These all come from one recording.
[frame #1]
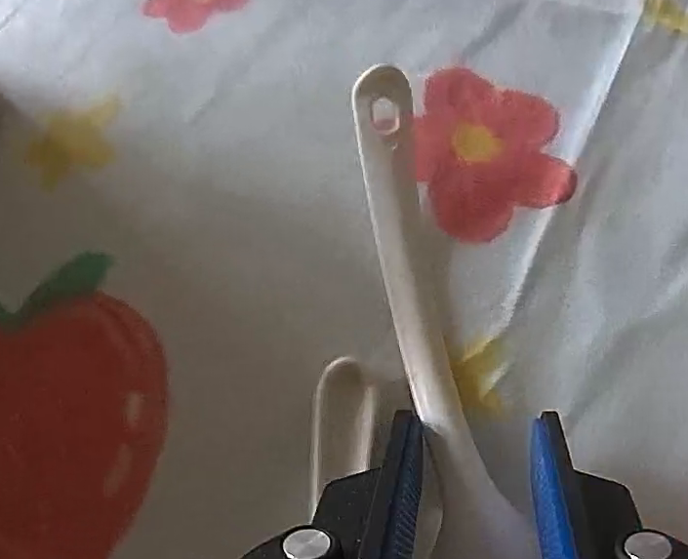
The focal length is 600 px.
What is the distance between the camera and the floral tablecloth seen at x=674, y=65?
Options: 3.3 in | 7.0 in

7.0 in

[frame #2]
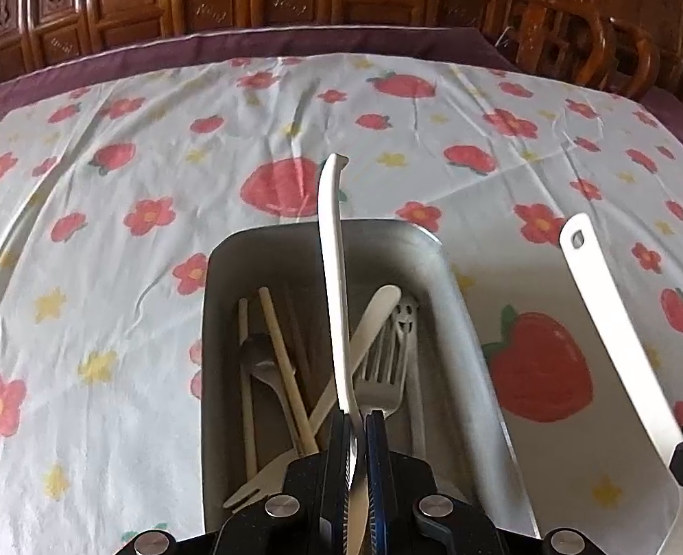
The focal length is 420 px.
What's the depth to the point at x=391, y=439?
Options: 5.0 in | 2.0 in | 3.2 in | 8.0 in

8.0 in

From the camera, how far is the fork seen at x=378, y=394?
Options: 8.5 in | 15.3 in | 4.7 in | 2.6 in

8.5 in

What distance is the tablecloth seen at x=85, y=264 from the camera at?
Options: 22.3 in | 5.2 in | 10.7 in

10.7 in

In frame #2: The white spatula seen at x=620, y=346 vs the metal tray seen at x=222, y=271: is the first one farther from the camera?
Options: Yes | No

No

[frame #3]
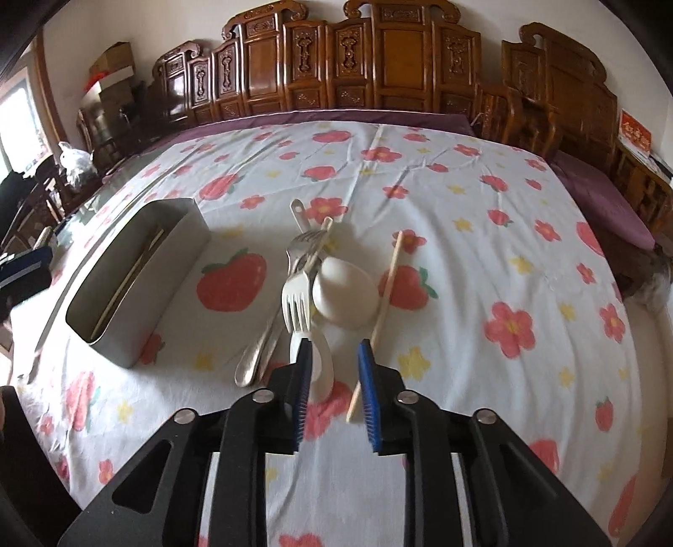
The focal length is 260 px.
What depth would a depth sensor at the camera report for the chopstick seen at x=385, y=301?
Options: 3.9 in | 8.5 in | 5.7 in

8.5 in

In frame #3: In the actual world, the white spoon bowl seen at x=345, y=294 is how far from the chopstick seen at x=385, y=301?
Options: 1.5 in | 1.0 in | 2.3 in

1.5 in

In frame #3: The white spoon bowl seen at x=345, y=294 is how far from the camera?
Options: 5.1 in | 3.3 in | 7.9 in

7.9 in

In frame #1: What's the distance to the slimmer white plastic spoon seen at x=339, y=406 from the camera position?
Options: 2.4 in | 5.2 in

5.2 in

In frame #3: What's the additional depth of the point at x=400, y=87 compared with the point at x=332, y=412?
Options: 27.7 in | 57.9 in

27.7 in

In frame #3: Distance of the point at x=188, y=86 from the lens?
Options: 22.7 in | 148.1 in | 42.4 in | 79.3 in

42.4 in

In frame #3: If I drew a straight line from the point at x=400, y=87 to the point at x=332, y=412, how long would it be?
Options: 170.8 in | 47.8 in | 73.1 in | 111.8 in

47.8 in

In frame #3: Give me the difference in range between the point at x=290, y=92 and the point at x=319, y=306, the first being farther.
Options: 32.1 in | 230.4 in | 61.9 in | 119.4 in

32.1 in

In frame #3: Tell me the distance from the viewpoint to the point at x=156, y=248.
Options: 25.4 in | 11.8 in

11.8 in

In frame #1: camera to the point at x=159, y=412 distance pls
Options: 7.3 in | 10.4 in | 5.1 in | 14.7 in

5.1 in

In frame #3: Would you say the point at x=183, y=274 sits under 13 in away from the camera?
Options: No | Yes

Yes

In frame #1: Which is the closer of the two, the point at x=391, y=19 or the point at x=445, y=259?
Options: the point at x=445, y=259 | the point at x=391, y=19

the point at x=445, y=259

